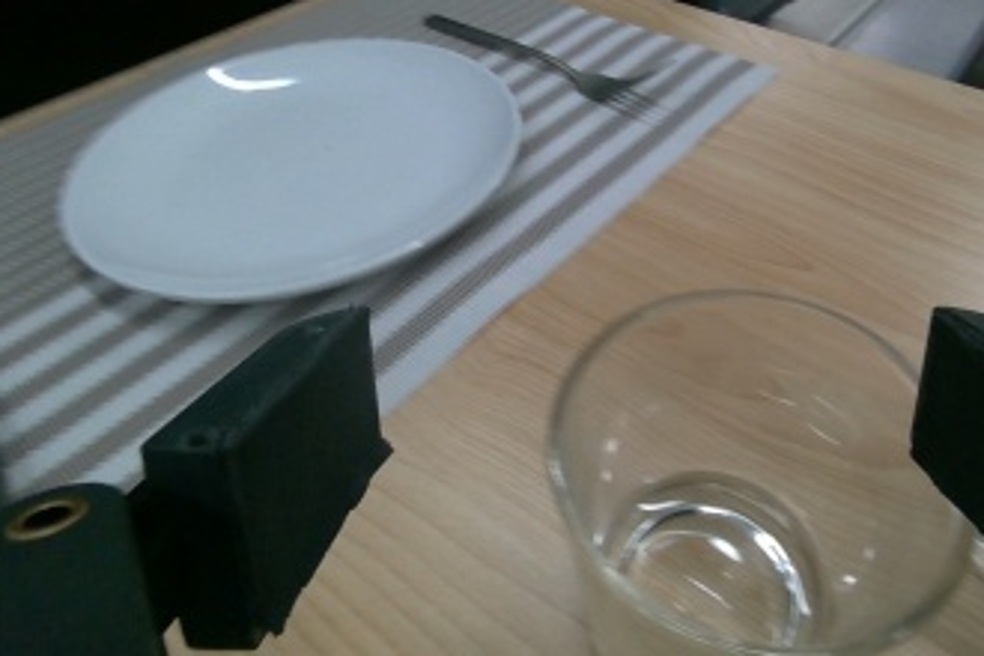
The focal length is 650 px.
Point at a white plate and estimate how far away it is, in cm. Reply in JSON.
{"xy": [314, 156], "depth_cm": 31.4}
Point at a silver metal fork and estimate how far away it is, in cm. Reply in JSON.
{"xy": [609, 90], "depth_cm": 35.7}
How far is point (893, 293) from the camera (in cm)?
25.1
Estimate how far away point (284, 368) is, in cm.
7.4
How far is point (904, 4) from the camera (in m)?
1.95
